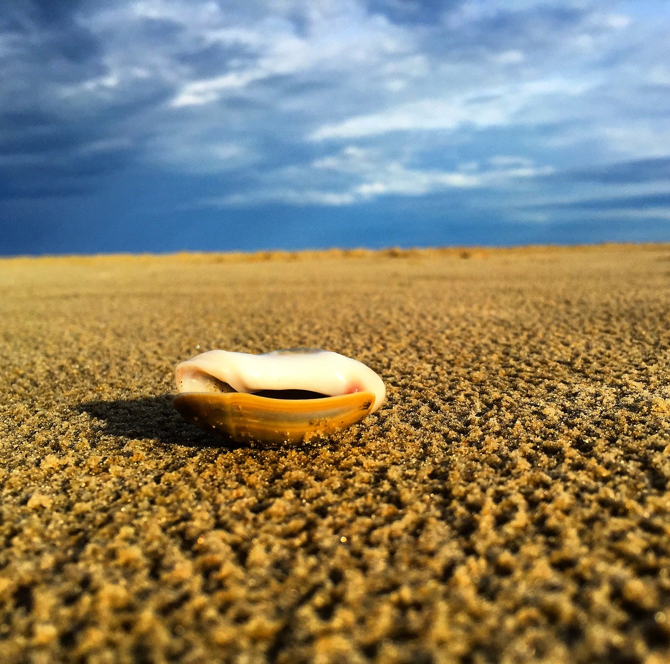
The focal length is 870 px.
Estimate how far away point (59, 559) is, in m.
0.10
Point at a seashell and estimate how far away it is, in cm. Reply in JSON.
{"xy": [276, 394], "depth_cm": 13.3}
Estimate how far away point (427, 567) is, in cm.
10.0
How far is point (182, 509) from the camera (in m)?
0.11
